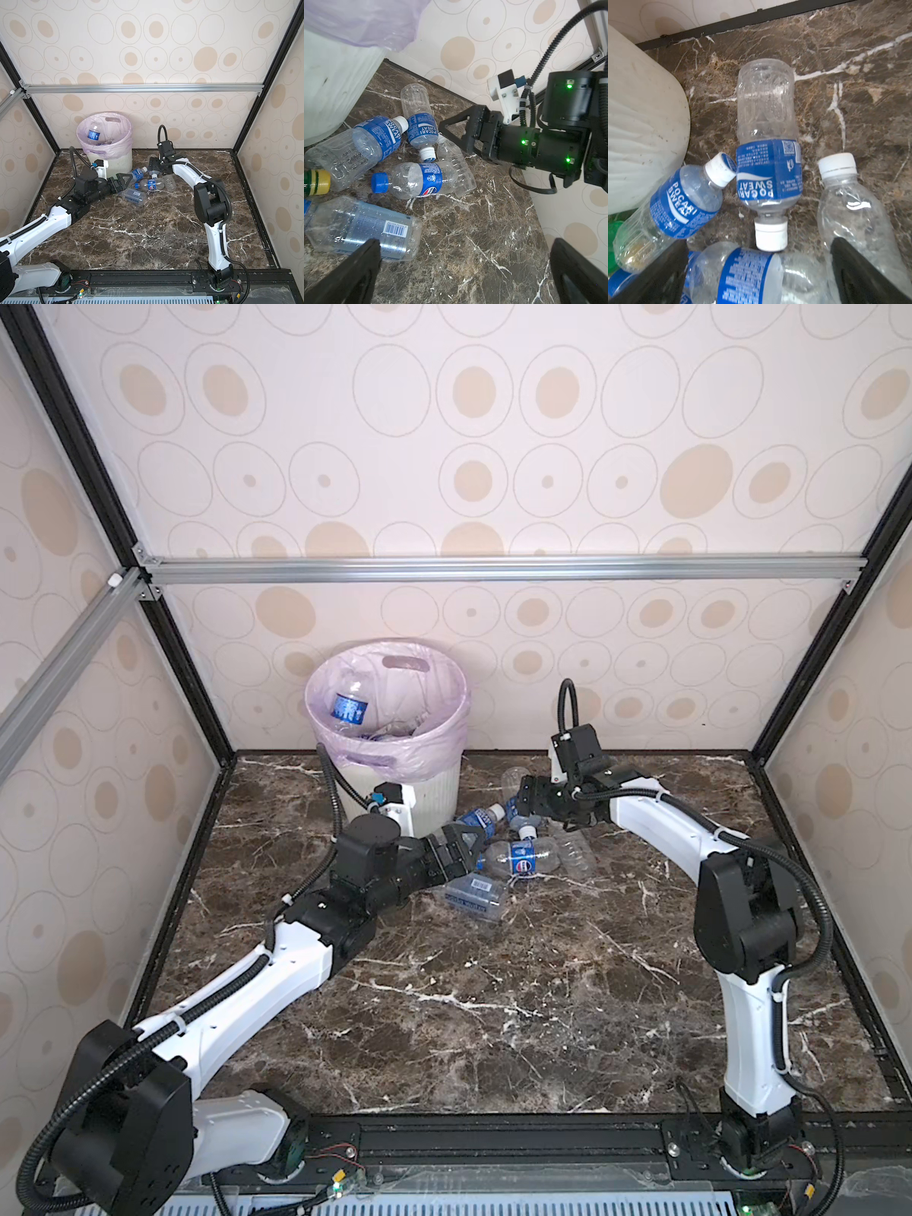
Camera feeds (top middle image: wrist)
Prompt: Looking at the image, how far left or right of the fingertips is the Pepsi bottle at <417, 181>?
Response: left by 77 mm

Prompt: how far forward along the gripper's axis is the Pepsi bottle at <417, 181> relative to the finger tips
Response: roughly 179 mm

